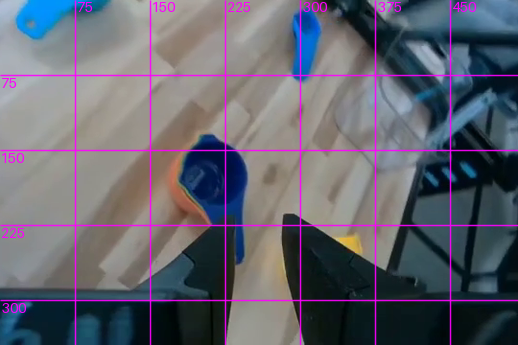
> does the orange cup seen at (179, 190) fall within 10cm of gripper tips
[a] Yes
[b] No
[b]
